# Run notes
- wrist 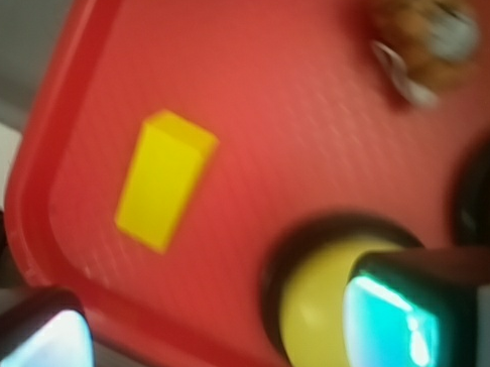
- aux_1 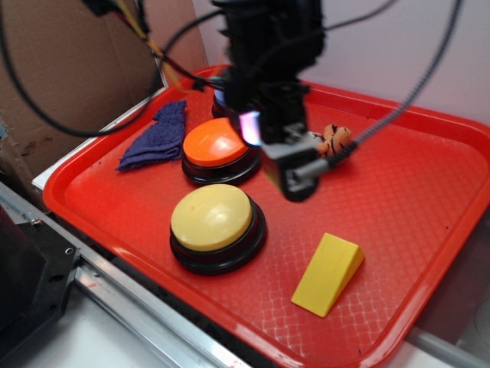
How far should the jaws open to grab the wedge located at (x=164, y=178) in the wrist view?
Approximately 1.3 in
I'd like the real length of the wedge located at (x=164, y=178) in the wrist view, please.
Approximately 2.5 in
